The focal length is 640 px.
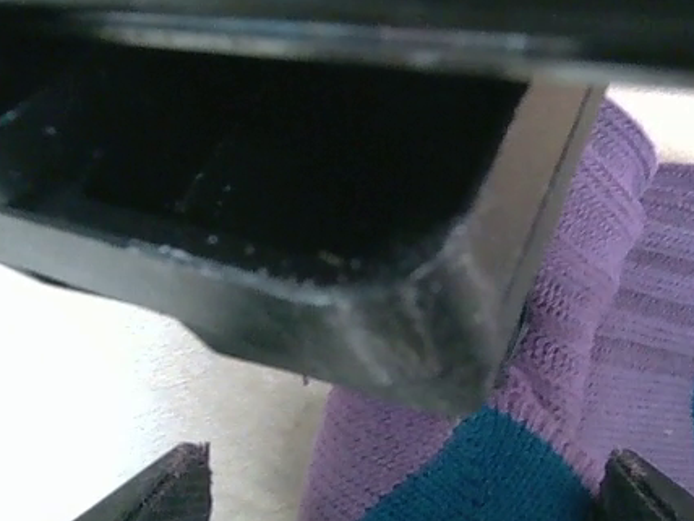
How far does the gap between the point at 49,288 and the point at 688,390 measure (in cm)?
13.0

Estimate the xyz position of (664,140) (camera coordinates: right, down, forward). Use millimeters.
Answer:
(80, -30, 154)

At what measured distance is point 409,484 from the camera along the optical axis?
0.276 feet

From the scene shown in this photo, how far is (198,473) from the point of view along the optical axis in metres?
0.09

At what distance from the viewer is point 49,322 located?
125 millimetres

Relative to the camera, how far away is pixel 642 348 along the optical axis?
12.5 cm

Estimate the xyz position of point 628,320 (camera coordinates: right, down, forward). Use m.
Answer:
(0.057, 0.012, 0.125)

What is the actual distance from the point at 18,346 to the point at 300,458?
57mm

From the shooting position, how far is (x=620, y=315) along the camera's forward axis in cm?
12.4

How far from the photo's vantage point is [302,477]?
128 mm

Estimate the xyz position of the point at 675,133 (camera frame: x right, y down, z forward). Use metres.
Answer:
(0.083, -0.032, 0.155)

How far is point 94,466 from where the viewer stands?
123 millimetres

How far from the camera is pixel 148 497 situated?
0.253ft

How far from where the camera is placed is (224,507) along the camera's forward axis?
0.12 meters

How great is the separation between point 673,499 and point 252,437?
0.08m

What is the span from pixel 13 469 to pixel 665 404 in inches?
4.97
